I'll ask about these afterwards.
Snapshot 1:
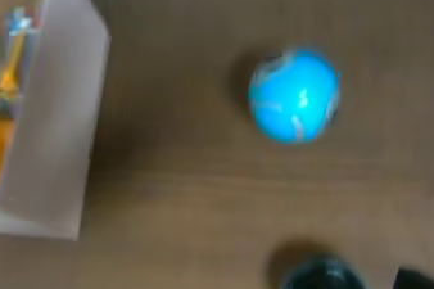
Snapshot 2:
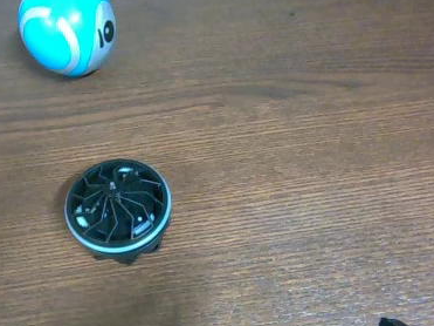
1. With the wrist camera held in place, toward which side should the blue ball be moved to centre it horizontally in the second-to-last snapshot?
Left.
